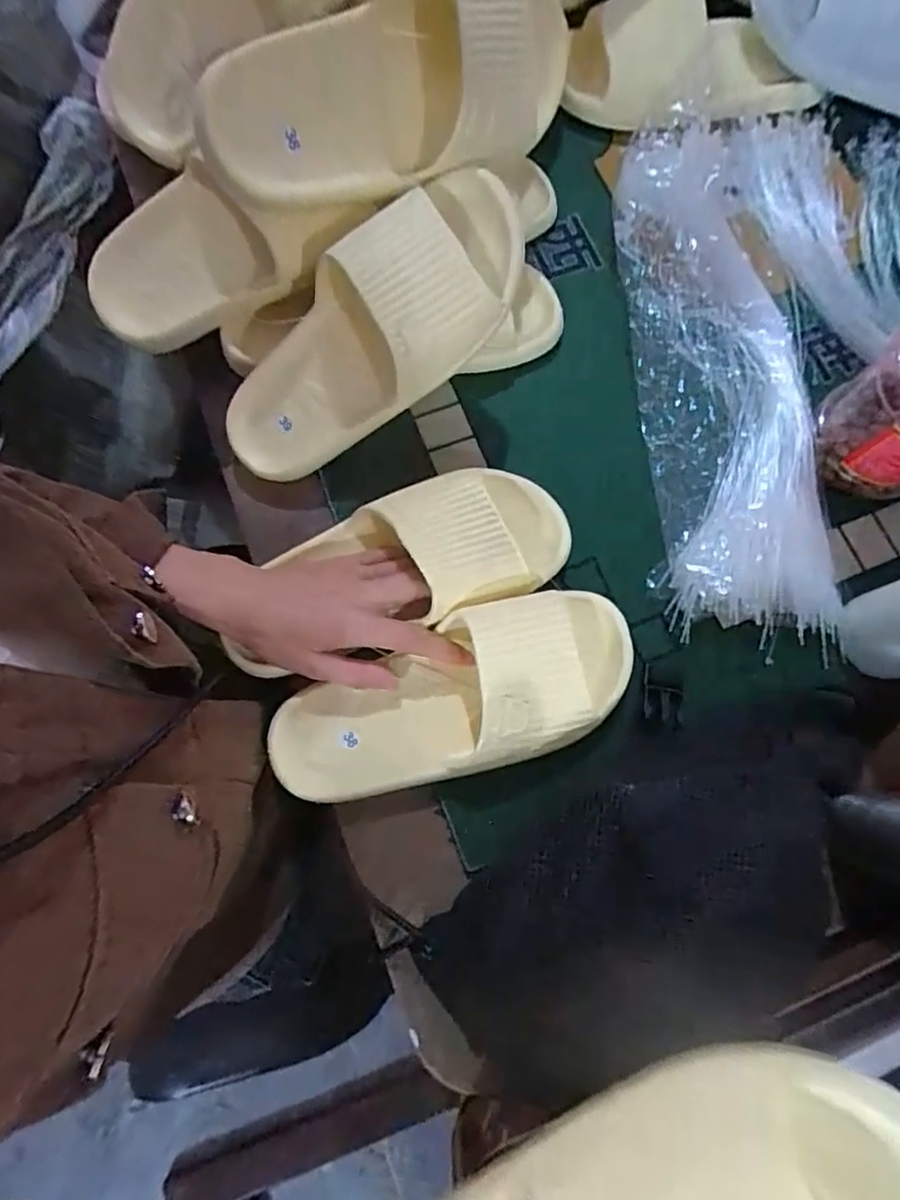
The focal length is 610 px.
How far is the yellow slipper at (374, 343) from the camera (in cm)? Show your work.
Edge pixels: (227, 433), (520, 217)
Physical size across the line of sight ≈ 24.5 cm
Apparent size = sqrt((520 - 227)^2 + (433 - 217)^2) = 364 px
Depth = focal length * physical size / apparent size = 610 * 24.5 / 364 = 41.1 cm
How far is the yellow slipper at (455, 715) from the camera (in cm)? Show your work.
Edge pixels: (266, 746), (634, 653)
Physical size across the line of sight ≈ 25.1 cm
Apparent size = sqrt((634 - 266)^2 + (746 - 653)^2) = 380 px
Depth = focal length * physical size / apparent size = 610 * 25.1 / 380 = 40.3 cm
